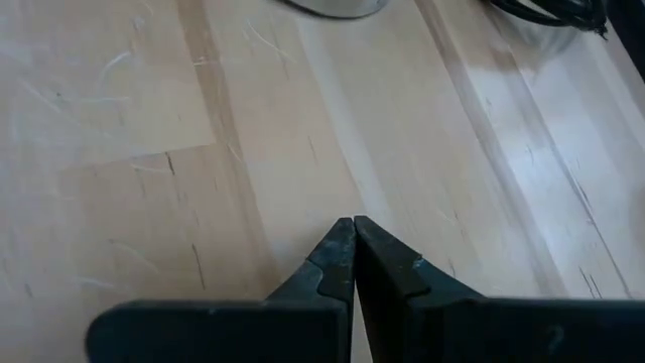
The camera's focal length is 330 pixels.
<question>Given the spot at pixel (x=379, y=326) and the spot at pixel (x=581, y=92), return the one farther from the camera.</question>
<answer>The more distant is the spot at pixel (x=581, y=92).</answer>
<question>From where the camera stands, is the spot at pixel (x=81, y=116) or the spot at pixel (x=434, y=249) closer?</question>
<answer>The spot at pixel (x=81, y=116), it seems.</answer>
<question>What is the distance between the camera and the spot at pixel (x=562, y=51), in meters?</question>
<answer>Roughly 0.213m.</answer>
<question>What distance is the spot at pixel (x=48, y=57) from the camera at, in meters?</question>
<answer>About 0.098m.</answer>
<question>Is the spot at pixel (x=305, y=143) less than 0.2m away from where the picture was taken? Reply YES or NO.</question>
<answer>YES</answer>
